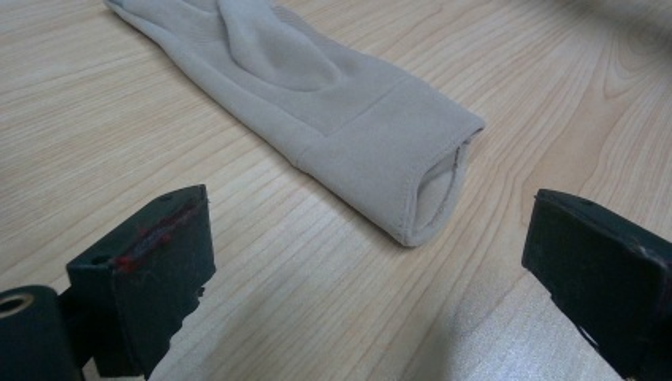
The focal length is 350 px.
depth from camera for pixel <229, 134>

Roughly 16.1cm

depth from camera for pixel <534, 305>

Roughly 12.0cm

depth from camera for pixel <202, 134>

Roughly 15.9cm

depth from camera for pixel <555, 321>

Roughly 11.7cm

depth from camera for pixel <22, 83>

Roughly 17.0cm

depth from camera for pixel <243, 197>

Roughly 13.9cm

